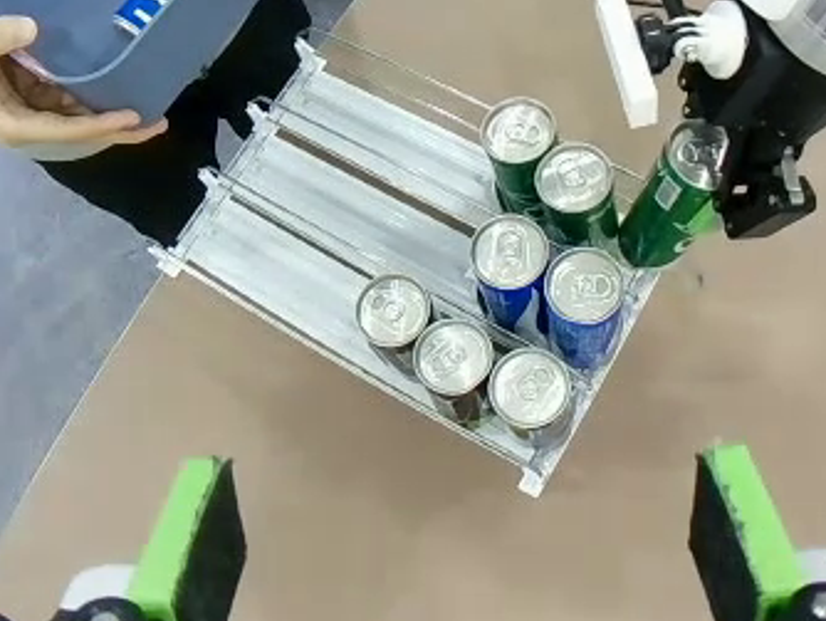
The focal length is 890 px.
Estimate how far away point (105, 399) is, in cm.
71.3
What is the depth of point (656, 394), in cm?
66.6
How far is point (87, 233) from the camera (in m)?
1.82
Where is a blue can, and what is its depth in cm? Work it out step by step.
Location: (582, 275)
Edges: (546, 306), (620, 311)
Size in pixels = √((620 − 546)² + (311 − 306)²) = 74 px
Actual size ≈ 4.7 cm
Distance = focal length × actual size ÷ size in pixels = 890 × 4.7 ÷ 74 = 56.5 cm
